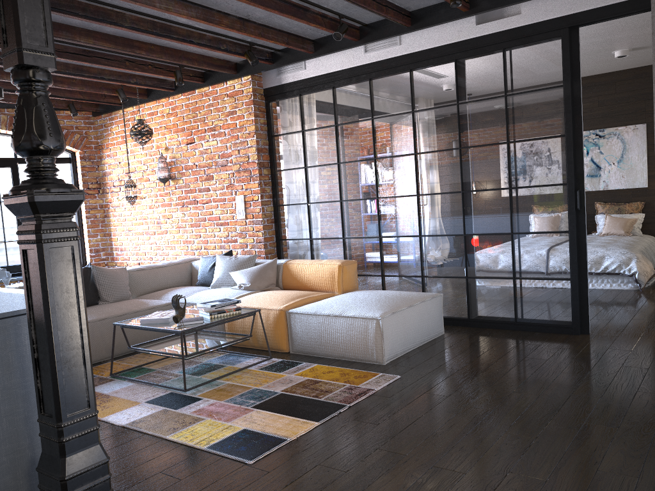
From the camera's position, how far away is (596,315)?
5104 millimetres

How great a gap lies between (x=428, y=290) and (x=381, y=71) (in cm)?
207

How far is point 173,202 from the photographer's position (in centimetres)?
692

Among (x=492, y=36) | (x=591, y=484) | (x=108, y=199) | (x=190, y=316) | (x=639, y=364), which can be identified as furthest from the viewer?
(x=108, y=199)

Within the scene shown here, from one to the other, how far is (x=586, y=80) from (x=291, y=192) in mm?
4895

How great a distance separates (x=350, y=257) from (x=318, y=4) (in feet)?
7.81

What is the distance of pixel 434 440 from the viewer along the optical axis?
2.71 metres

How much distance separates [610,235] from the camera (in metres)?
7.55

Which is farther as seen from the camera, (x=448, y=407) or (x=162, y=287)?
(x=162, y=287)

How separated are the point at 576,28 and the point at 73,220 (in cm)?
4298

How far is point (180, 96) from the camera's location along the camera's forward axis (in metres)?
6.64

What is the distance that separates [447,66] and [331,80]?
1.21m

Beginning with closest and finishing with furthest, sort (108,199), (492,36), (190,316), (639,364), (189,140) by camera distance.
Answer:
(639,364) < (190,316) < (492,36) < (189,140) < (108,199)

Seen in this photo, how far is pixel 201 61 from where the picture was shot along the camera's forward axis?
560cm

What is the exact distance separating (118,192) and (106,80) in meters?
2.00

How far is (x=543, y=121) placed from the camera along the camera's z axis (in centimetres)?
447

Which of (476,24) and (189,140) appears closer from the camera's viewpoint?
(476,24)

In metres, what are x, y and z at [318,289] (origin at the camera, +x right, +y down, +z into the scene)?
(-0.09, 0.38, 5.24)

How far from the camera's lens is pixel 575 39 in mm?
4298

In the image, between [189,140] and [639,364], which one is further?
[189,140]

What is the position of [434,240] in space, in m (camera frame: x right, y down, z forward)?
(0.96, -0.08, 5.13)

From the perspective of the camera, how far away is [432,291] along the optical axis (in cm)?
519

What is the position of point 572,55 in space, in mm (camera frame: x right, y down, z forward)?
(1866, -1479, 4326)
